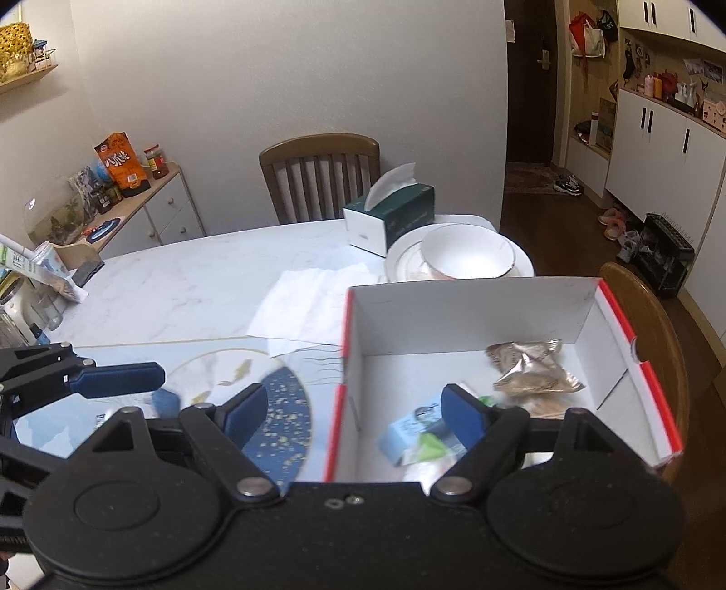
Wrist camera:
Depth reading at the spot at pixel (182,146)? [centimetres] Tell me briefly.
About 110.3 cm from the camera.
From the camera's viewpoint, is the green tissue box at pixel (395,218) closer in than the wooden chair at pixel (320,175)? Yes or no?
yes
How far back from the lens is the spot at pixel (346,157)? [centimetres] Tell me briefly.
Around 113.2 cm.
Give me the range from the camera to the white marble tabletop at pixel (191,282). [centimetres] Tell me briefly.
I'd estimate 57.6 cm.
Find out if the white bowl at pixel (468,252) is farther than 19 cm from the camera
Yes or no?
yes
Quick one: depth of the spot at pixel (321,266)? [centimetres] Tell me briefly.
55.0 cm from the camera.
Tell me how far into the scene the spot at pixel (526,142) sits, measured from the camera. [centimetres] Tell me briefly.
I'd estimate 244.8 cm.
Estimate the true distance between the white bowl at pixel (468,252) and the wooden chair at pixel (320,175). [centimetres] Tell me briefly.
About 94.1 cm, straight-line.
